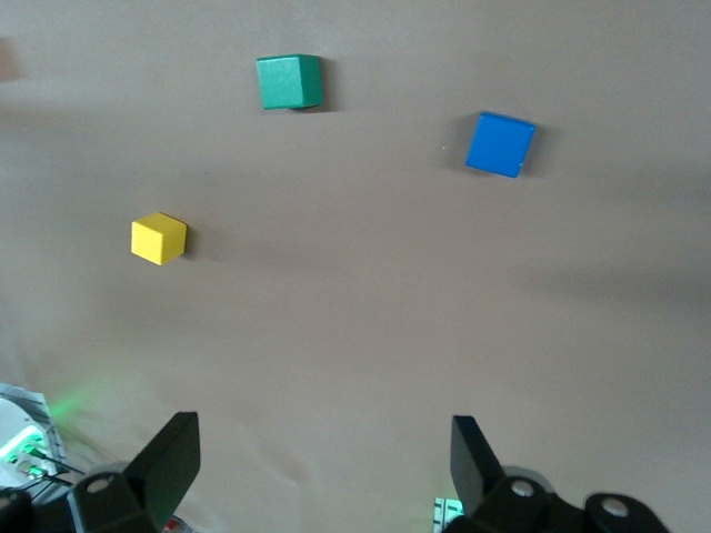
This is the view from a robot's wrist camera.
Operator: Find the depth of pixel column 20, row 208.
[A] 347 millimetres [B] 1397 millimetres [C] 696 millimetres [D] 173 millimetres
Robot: C
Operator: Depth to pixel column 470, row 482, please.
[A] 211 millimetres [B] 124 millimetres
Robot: B
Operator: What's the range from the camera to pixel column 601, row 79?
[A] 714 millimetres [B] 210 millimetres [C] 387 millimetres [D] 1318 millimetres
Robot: C
